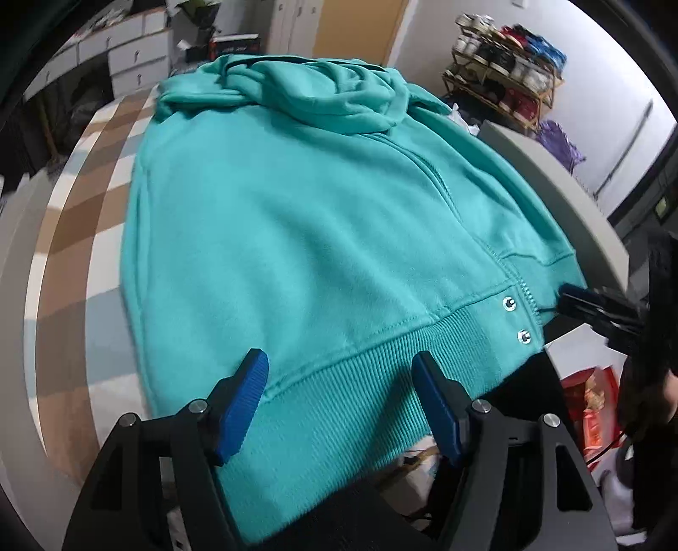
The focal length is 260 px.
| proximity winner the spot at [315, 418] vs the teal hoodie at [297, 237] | The spot at [315, 418] |
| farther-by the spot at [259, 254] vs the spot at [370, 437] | 3.8 centimetres |
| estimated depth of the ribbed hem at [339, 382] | 11.2 centimetres |
